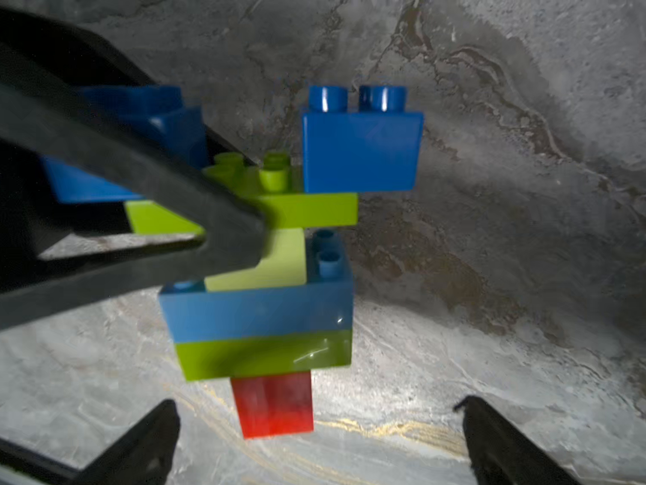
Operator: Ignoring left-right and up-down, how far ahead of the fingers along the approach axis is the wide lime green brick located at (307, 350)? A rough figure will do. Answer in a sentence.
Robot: Depth-wise, along the approach, the wide lime green brick located at (307, 350) lies in front of the fingers by 2 centimetres.
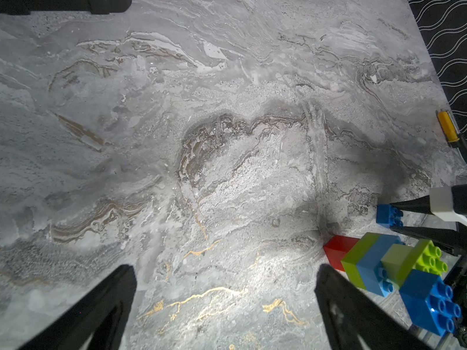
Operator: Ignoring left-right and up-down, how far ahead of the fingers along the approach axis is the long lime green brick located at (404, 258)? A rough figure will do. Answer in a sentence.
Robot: Depth-wise, along the approach, the long lime green brick located at (404, 258) lies in front of the fingers by 8 centimetres.
